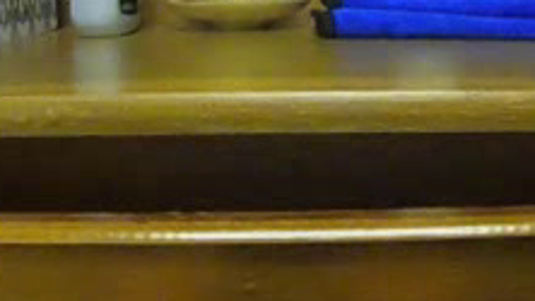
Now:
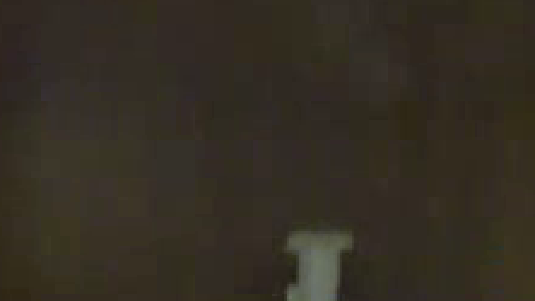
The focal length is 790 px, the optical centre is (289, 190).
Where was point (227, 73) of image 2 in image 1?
out of view
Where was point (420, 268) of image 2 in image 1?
out of view
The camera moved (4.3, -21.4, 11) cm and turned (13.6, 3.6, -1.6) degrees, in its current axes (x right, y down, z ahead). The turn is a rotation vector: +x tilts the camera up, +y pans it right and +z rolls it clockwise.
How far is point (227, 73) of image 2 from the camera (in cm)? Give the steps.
Same point in image 1: out of view, so can't triangulate
Estimated depth ≈ 45.9 cm
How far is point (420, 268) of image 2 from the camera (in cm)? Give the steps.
Same point in image 1: out of view, so can't triangulate
Estimated depth ≈ 47.2 cm
